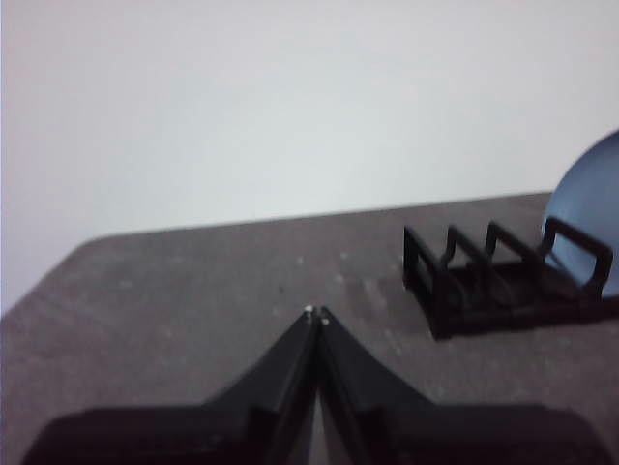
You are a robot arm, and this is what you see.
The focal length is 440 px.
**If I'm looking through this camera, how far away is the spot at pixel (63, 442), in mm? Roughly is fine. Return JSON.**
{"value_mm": 52}

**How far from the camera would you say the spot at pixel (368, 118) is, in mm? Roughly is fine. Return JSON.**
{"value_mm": 770}

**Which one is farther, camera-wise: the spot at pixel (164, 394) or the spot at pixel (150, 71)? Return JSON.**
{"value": "spot at pixel (150, 71)"}

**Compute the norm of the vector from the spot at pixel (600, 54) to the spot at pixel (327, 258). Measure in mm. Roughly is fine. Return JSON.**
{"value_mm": 593}

